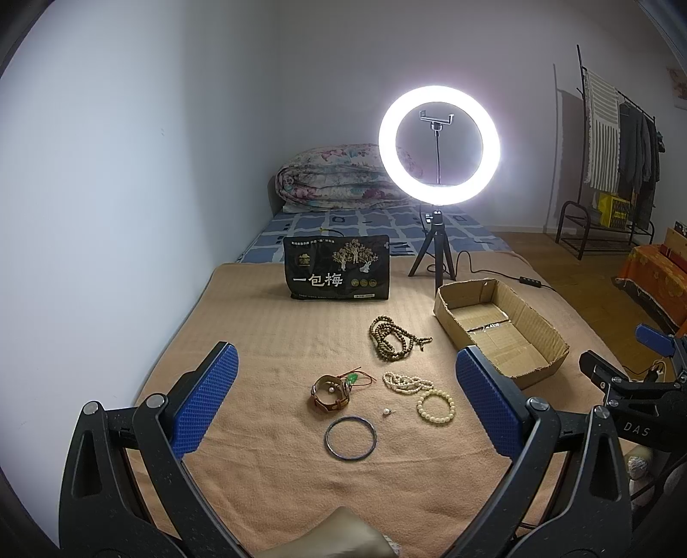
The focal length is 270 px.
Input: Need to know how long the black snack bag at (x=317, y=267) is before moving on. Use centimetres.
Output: Measured along its longest side, the black snack bag at (x=317, y=267) is about 23.1 centimetres.
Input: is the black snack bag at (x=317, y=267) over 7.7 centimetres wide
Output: Yes
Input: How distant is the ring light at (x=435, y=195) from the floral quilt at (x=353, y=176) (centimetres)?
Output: The ring light at (x=435, y=195) lies at a distance from the floral quilt at (x=353, y=176) of about 78.5 centimetres.
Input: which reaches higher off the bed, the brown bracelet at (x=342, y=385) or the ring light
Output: The one that's taller is the ring light.
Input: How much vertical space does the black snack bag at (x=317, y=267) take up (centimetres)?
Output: In this pose, the height of the black snack bag at (x=317, y=267) is 12.7 centimetres.
